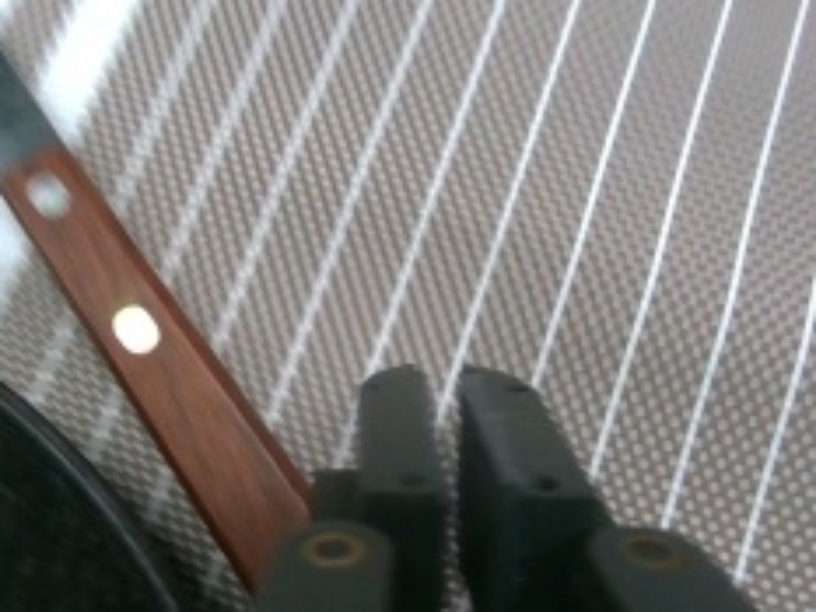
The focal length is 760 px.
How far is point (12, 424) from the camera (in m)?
0.101
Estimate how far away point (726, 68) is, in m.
0.134
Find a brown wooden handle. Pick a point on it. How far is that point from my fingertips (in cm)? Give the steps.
Where the fingertips would meet: at (430, 428), depth: about 11.2 cm
Brown wooden handle: at (239, 477), depth: about 11.4 cm
Ahead = object depth - fingertip depth = 11.4 - 11.2 = 0.2 cm
Right of the fingertips: about -2.8 cm
Down from the fingertips: about 0.8 cm
Distance = sqrt(ahead^2 + right^2 + down^2) = sqrt(0.2^2 + (-2.8)^2 + 0.8^2) = 2.9 cm
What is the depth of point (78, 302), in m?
0.119
